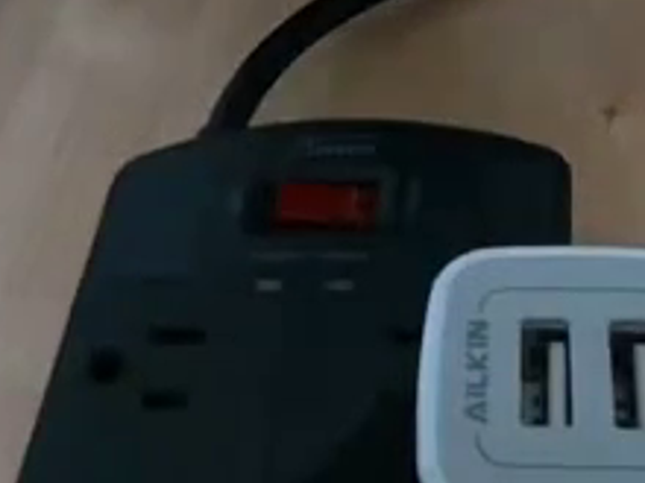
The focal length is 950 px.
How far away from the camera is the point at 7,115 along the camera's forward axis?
269 millimetres

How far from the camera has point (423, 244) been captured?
0.177 metres

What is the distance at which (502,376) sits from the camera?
0.085 meters

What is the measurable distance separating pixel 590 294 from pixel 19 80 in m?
0.221

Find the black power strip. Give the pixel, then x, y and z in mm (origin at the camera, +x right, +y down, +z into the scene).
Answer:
(236, 326), at (-15, 16, 177)

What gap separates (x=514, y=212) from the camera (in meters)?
0.179

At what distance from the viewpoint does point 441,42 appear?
24.9 cm

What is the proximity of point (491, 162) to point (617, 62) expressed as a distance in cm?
6.7

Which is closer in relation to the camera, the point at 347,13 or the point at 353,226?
the point at 353,226

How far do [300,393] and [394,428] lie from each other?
2.87 inches

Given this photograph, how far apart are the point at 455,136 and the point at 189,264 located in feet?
0.191

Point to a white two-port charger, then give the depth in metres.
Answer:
[593, 428], 0.080 metres

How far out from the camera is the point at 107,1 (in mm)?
289

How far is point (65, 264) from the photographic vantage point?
0.234m

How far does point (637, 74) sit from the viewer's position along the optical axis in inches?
8.98

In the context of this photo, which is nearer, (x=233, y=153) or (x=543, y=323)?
(x=543, y=323)

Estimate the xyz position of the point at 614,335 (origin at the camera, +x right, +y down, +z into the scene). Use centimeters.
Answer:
(2.8, 0.9, 8.7)

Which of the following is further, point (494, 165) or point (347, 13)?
point (347, 13)

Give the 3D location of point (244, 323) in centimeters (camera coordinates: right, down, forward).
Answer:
(-1.3, 1.5, 17.7)
